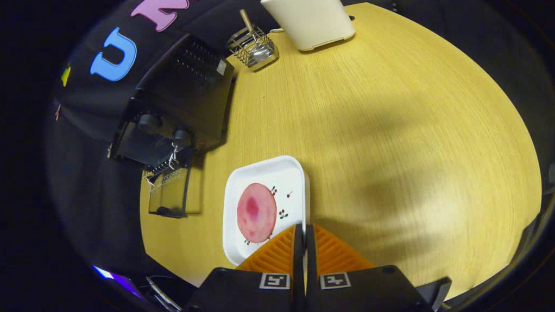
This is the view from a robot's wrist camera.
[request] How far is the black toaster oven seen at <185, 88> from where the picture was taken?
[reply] 25 centimetres or so.
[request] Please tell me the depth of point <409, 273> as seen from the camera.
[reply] 10 centimetres from the camera.
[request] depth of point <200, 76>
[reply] That's 29 centimetres.
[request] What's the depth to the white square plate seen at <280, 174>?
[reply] It's roughly 20 centimetres from the lens.
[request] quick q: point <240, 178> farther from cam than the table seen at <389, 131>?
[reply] yes
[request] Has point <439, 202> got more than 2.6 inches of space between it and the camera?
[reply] yes
